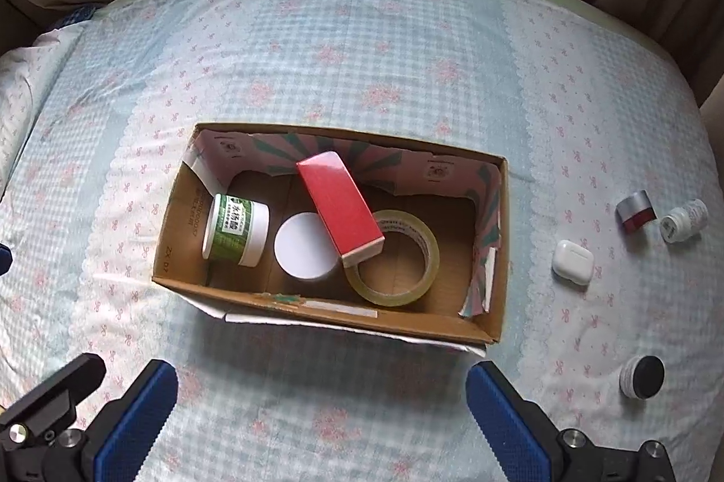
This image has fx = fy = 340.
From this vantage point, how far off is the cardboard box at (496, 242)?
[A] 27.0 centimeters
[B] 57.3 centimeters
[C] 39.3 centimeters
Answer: [A] 27.0 centimeters
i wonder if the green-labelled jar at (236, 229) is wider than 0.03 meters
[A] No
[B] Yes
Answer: [B] Yes
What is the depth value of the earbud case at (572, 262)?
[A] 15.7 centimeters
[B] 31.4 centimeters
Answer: [B] 31.4 centimeters
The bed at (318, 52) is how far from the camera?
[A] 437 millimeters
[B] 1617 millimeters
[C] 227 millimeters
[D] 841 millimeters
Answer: [A] 437 millimeters
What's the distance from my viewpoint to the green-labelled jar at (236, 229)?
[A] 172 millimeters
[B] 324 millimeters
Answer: [B] 324 millimeters
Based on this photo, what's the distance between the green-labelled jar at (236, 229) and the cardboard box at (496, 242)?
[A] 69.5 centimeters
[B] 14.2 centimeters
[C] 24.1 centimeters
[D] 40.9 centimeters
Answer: [C] 24.1 centimeters
